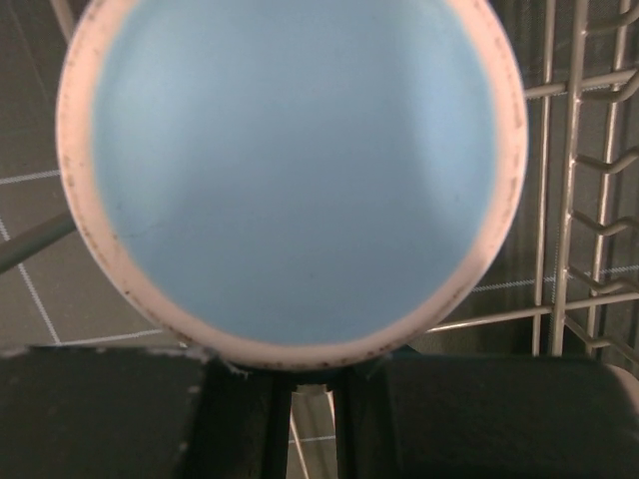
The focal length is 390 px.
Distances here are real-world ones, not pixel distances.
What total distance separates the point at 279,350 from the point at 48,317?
0.243 m

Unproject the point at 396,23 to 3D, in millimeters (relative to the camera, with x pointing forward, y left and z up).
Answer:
(66, -13, 37)

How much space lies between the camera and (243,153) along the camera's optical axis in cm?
6.4

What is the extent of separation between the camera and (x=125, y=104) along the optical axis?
2.37 inches

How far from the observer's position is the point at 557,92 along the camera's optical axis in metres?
0.190

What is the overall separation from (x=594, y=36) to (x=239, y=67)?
0.188 metres

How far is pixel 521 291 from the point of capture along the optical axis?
0.237m

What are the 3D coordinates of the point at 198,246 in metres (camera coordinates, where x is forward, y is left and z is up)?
(0.065, 0.020, -0.001)

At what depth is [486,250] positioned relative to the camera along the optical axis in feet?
0.235

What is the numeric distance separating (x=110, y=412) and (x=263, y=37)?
0.193ft

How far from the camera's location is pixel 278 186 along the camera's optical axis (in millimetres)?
66

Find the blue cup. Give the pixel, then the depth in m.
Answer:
(291, 180), 0.066 m

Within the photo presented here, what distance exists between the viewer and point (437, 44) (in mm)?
67

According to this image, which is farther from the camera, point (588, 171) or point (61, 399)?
point (588, 171)

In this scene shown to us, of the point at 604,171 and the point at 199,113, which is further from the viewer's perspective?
the point at 604,171

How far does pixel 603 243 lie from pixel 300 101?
0.769 ft

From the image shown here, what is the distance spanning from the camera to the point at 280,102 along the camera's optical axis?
6.5 cm

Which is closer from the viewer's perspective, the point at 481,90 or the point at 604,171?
the point at 481,90
